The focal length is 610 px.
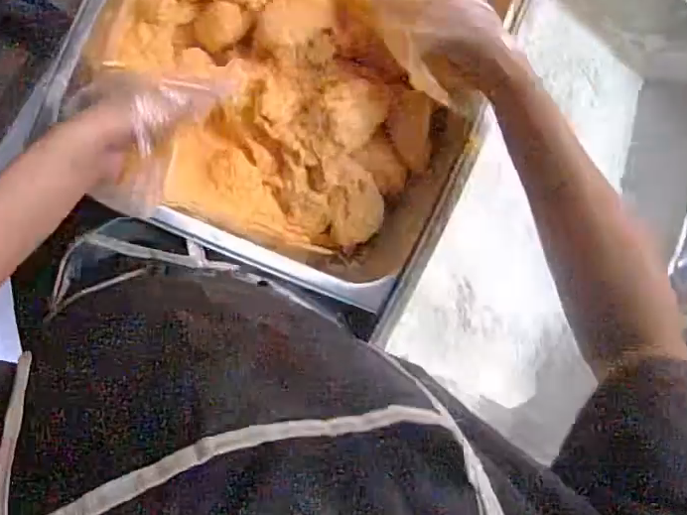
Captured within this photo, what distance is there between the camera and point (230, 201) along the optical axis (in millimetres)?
516

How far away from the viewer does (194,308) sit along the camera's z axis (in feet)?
1.345

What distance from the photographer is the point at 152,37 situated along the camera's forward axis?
1.620 ft

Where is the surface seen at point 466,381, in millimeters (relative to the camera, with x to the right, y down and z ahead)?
(144, 143, 688)

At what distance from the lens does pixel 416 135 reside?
0.526 m

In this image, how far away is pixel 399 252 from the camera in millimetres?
513

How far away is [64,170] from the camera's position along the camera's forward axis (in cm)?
34.9

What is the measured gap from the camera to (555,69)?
0.633 m

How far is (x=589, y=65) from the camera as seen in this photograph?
0.649 meters

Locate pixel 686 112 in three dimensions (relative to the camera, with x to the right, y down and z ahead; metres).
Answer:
(0.486, -0.182, 0.732)

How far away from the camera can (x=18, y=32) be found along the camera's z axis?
0.480 metres
